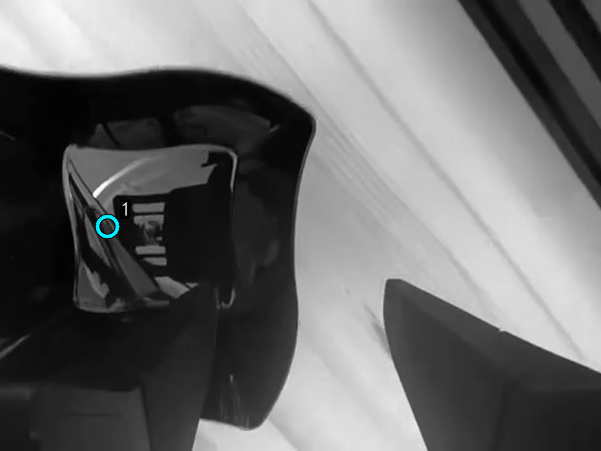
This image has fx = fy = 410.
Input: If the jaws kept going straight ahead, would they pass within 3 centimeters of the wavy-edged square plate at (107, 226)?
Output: Nope.
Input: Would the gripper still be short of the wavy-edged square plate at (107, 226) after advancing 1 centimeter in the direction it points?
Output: Yep.
